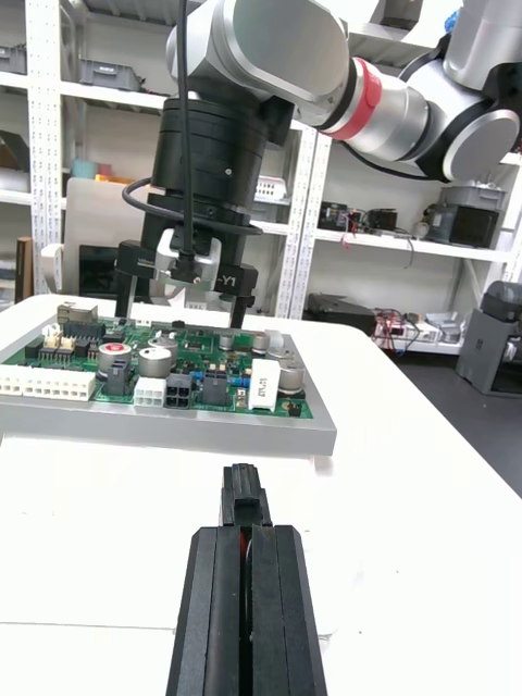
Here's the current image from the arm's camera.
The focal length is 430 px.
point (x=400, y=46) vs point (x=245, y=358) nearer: point (x=245, y=358)
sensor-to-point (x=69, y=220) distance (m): 1.8
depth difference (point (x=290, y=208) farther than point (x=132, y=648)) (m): 2.2
